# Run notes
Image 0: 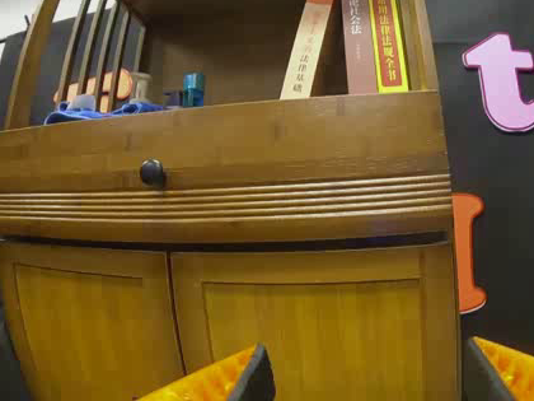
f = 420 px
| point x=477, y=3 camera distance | 578mm. |
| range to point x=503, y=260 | 543mm. |
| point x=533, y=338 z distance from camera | 520mm. |
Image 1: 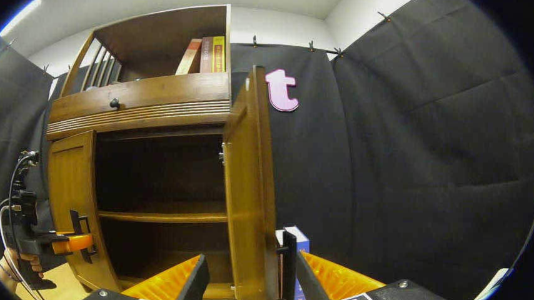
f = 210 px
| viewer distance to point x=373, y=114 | 889mm. |
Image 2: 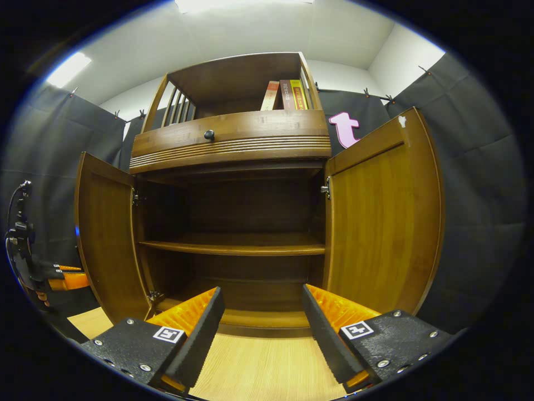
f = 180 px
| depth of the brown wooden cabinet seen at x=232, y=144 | 379mm. |
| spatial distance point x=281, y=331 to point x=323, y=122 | 757mm. |
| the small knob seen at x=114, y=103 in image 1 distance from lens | 366mm. |
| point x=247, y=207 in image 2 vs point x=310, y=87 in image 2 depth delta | 364mm. |
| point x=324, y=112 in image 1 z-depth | 1045mm. |
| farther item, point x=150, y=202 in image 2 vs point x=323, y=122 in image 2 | Point x=150, y=202 in image 2. |
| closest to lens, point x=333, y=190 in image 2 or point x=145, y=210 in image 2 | Point x=333, y=190 in image 2. |
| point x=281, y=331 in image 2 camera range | 485mm. |
